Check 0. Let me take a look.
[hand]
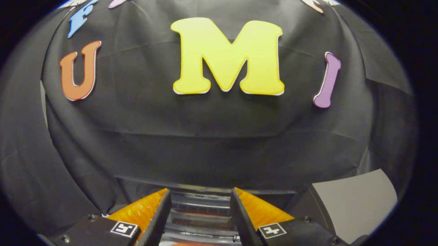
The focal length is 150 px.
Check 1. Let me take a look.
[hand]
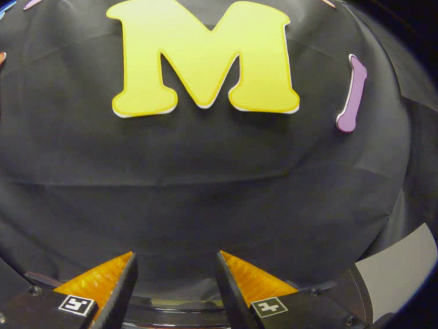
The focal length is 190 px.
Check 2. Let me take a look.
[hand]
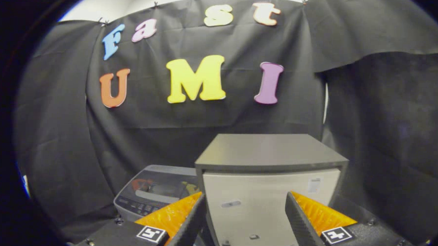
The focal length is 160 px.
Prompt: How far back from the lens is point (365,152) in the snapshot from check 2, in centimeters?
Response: 37.8

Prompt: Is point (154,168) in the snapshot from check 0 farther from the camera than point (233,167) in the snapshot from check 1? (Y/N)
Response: Y

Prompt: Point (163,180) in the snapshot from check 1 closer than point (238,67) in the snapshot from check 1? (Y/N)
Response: N

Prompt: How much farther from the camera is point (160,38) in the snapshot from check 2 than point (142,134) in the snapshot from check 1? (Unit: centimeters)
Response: 16.8

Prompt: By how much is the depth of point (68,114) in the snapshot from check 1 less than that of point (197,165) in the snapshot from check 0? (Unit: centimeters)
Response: 26.9

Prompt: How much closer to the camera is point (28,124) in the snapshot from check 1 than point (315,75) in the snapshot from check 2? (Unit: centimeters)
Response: 23.9

